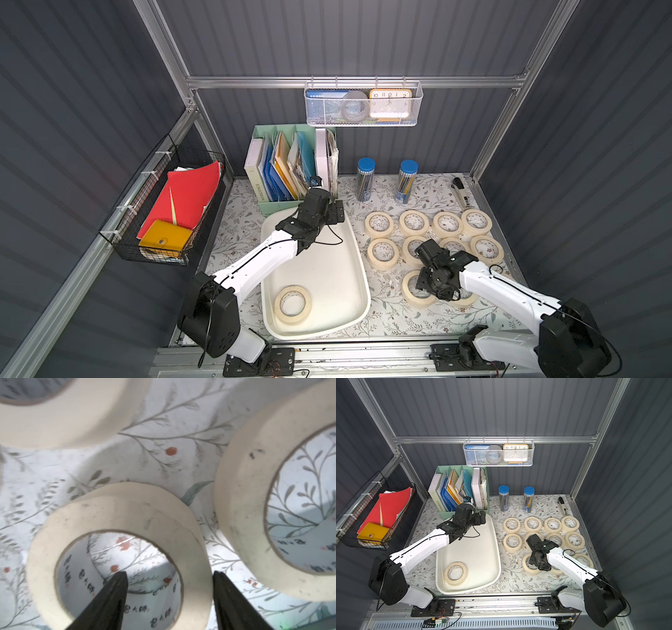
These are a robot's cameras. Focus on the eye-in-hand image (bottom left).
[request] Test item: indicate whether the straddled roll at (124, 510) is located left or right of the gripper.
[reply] Left.
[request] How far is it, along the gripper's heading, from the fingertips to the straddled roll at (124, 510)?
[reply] 0.7 centimetres.
